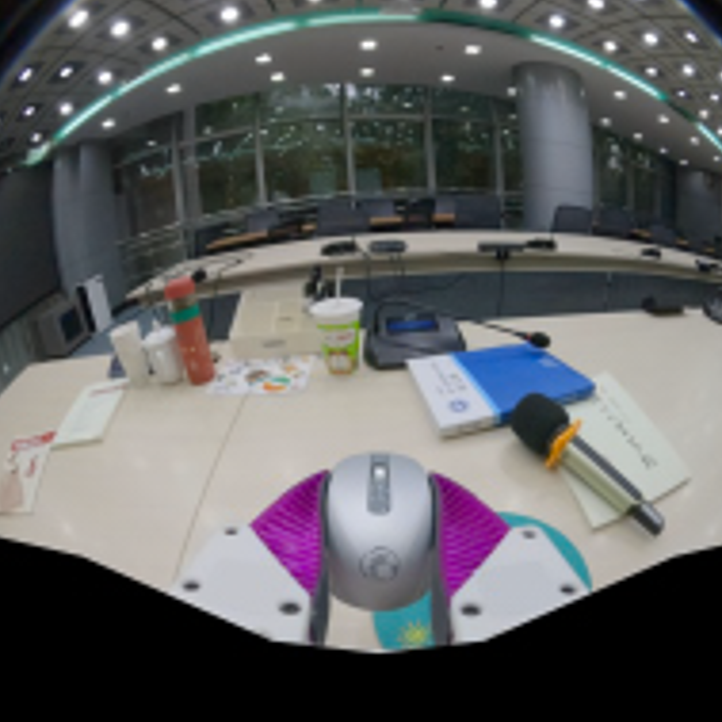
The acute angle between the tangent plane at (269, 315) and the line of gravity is 64 degrees.
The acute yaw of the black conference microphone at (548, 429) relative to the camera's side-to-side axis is 56 degrees.
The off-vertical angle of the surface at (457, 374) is 89 degrees.
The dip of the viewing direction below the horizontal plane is 29 degrees.
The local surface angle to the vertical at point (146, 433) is 90 degrees.
